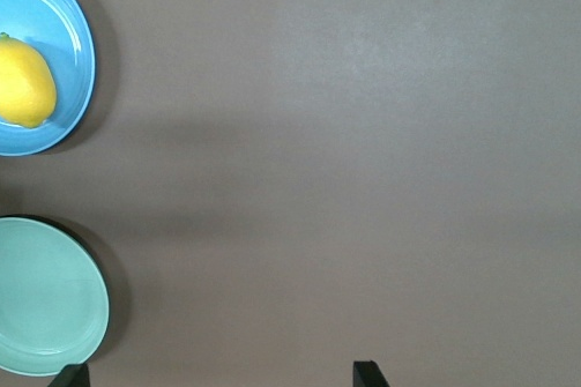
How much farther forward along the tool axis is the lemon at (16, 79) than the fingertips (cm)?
26.6 cm
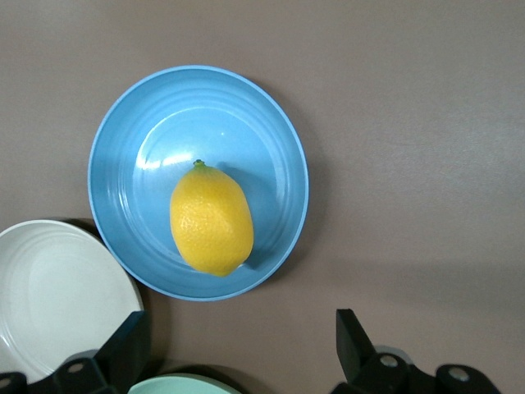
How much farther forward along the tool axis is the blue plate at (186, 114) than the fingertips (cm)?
13.2 cm
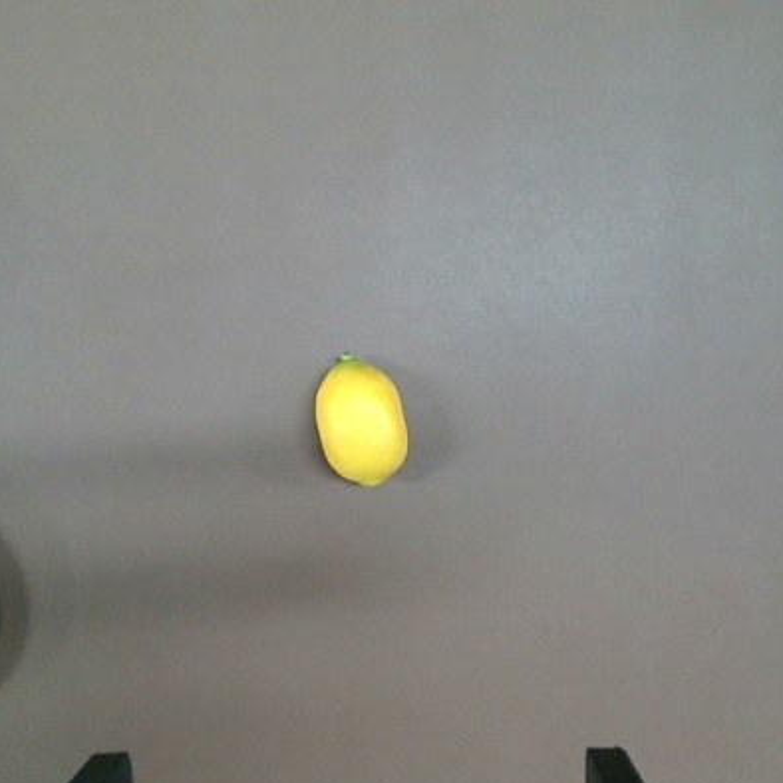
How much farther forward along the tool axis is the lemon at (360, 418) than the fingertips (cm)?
35.2 cm
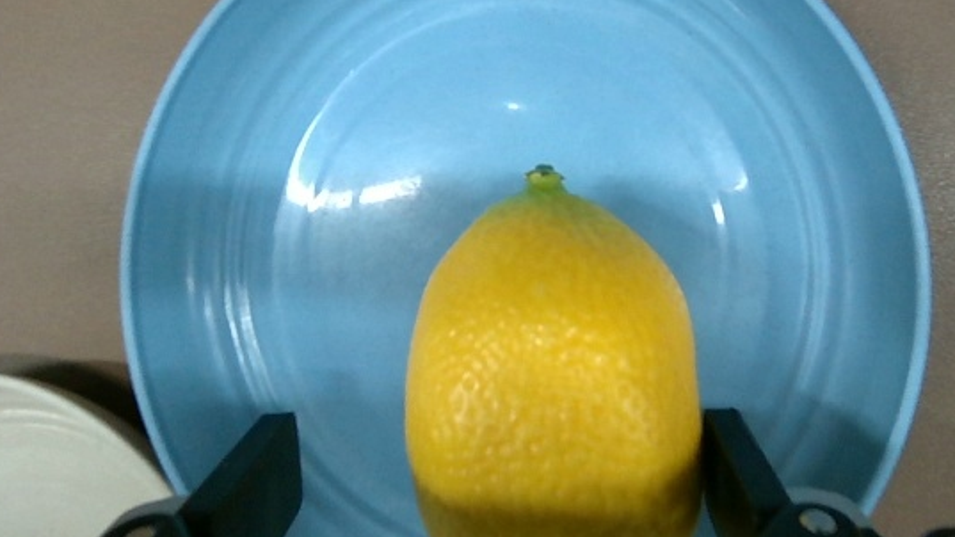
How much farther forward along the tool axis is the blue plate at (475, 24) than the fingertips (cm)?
3.4 cm
